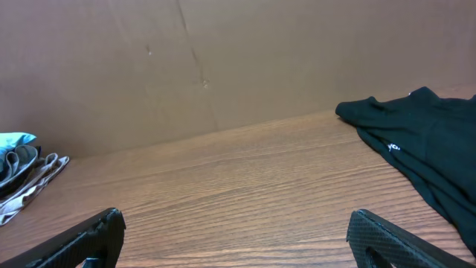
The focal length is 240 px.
By how much, and which way, is the black garment at x=417, y=127 off to the side of the gripper?
Right by 30.3 cm
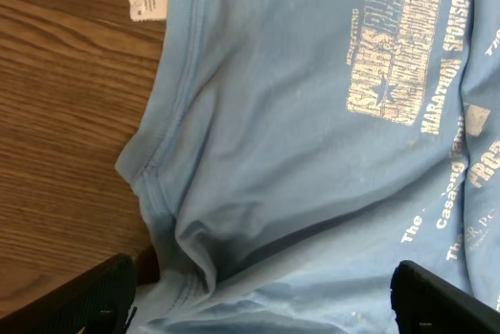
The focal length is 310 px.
By how much, and which way, is the white tag at x=148, y=8 off to the side of the gripper?
Left by 6.8 cm
